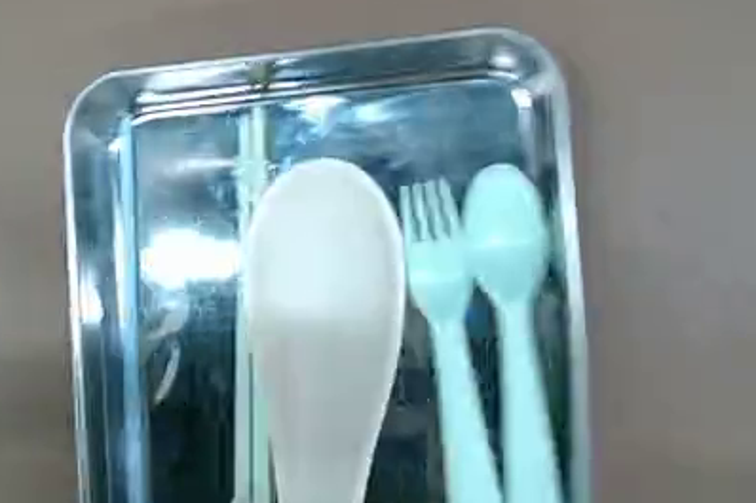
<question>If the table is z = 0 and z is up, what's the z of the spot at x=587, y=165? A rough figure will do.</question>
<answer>0 inches</answer>
